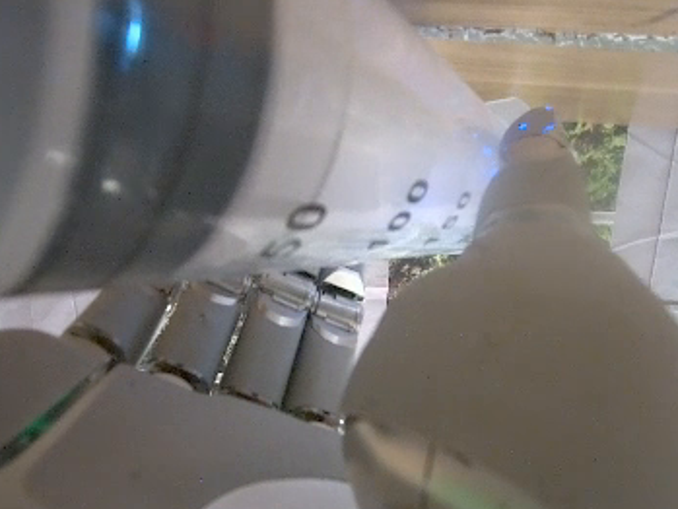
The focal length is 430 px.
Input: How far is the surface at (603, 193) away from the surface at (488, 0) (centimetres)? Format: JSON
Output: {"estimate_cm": 38}
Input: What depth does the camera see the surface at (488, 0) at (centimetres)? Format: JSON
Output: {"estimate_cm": 17}
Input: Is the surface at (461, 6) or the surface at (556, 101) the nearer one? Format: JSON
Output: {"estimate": "surface at (461, 6)"}
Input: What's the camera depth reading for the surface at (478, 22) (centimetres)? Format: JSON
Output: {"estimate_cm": 19}
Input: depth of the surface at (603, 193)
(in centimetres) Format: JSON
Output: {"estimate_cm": 48}
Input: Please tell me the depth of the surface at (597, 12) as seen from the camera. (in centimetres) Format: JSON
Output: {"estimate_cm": 18}
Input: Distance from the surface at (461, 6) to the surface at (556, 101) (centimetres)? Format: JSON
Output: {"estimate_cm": 22}
